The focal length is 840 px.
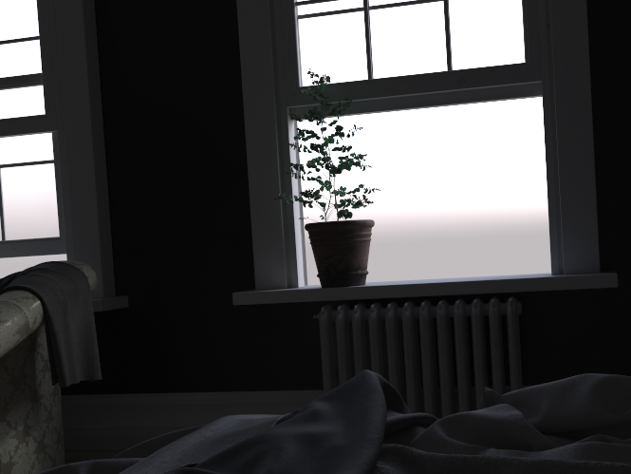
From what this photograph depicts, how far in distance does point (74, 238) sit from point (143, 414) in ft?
3.62

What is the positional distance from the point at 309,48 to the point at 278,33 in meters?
0.19

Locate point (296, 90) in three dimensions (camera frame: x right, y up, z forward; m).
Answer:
(-0.10, 0.79, 4.63)

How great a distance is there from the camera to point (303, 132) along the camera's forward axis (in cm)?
437

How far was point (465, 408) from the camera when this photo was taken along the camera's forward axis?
4.10m

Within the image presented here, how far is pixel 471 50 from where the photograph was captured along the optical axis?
439 centimetres

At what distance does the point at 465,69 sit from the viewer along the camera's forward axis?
4375 millimetres

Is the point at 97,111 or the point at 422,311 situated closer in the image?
the point at 422,311

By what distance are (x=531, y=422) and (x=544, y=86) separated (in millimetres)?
2868

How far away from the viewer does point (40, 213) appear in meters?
5.18

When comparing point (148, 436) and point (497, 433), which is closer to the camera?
point (497, 433)

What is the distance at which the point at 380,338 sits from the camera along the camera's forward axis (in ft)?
14.2

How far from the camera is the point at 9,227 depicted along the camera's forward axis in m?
5.24

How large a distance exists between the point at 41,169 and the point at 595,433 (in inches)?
166

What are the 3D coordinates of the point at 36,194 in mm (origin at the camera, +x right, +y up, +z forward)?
(-1669, 252, 5189)

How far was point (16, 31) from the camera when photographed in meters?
5.16

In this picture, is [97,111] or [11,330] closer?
[11,330]

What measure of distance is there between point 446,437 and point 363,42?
127 inches

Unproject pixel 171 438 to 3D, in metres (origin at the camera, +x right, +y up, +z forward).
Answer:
(-0.34, -0.48, 2.02)

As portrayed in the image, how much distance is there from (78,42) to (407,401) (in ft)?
9.09

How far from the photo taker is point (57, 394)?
4139 mm

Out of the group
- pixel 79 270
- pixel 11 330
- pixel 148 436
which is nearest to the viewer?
pixel 11 330

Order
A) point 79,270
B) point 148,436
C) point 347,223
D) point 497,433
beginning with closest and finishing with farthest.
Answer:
point 497,433 → point 79,270 → point 347,223 → point 148,436
